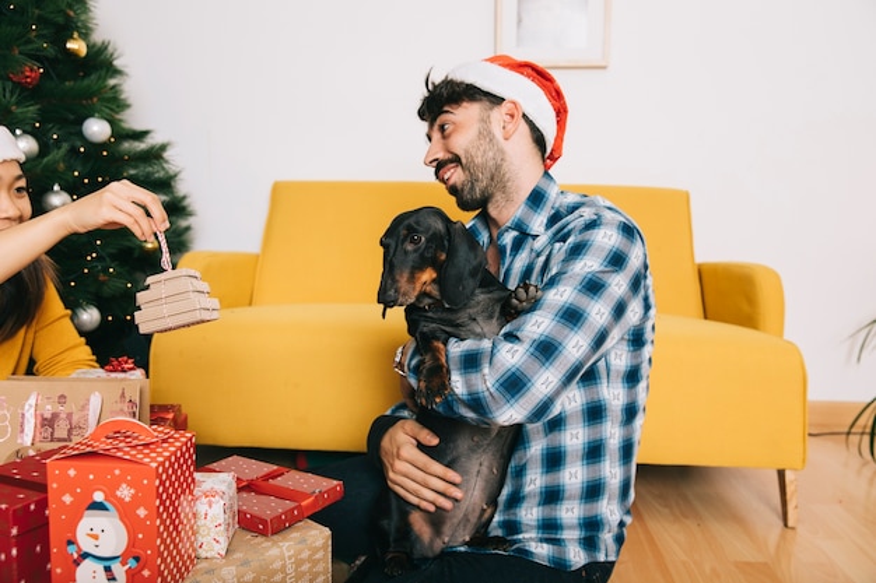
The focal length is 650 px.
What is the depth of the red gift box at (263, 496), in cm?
117.5
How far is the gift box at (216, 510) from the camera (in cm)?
98.3
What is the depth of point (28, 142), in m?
2.244
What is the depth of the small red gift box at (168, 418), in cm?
154.9
